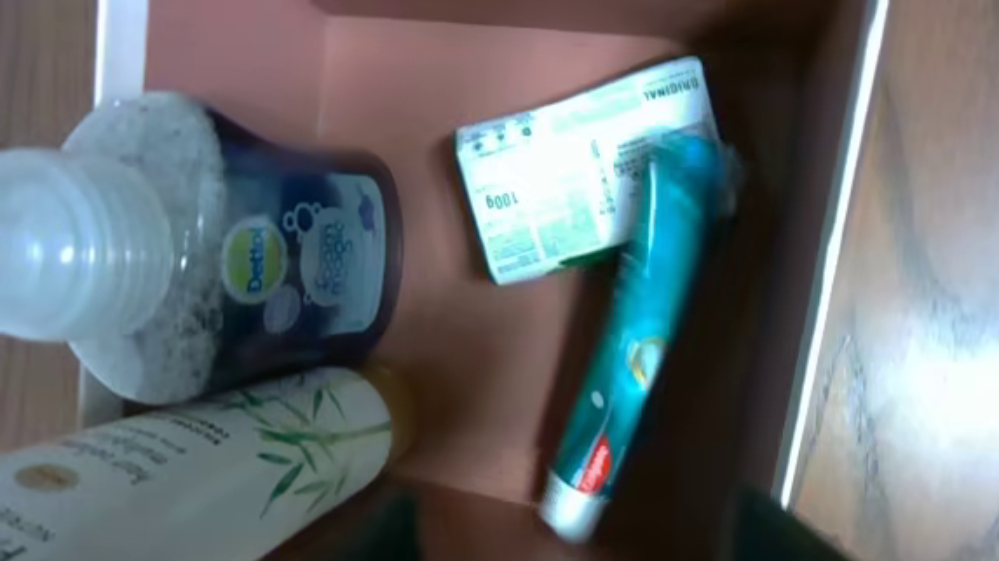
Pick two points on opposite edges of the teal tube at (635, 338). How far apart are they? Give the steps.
Physical span: about 14.9 cm
Endpoints: (571, 541), (699, 137)
Apparent span = sqrt((699 - 571)^2 + (541 - 137)^2) = 424 px
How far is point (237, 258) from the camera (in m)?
0.14
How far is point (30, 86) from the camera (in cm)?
27.0
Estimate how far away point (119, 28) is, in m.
0.15
